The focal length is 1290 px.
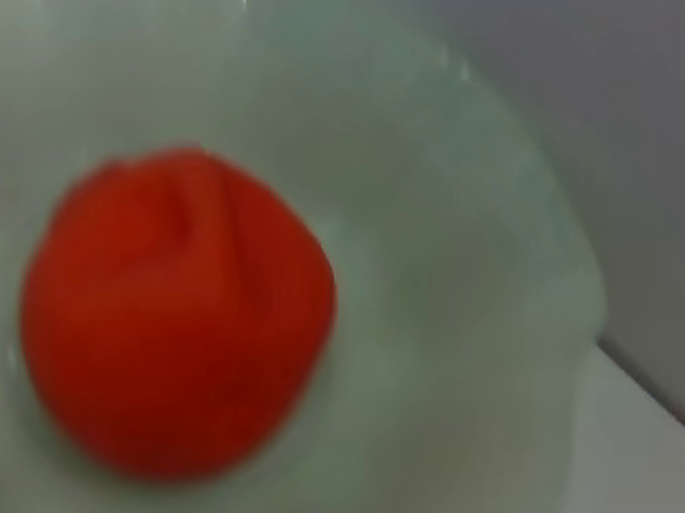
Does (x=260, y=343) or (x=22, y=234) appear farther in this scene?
(x=22, y=234)

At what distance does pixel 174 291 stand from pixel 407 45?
0.12 m

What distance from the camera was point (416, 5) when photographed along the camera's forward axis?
393 mm

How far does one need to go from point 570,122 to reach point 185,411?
0.463ft

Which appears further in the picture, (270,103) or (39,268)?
(270,103)

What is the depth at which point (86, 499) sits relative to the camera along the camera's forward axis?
0.34 m

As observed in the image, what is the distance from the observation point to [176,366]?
30.5 centimetres

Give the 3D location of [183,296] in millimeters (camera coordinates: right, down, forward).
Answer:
(-37, 9, 303)

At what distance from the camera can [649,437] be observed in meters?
0.39

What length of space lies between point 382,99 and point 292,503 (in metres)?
0.12

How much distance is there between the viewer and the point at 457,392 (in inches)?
14.00

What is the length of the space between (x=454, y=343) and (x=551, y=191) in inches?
2.00

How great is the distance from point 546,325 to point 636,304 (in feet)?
0.18

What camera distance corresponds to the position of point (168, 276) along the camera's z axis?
0.30 metres

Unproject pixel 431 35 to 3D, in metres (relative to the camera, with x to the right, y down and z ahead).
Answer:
(0.027, -0.066, 0.387)

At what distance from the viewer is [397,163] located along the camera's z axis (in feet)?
1.27

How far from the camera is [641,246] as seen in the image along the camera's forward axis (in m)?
0.38

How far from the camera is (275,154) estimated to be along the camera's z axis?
15.72 inches

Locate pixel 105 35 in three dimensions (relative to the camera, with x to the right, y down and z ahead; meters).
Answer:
(-0.068, -0.064, 0.376)

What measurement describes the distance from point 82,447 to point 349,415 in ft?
0.25

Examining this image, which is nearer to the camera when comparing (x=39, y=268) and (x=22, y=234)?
(x=39, y=268)
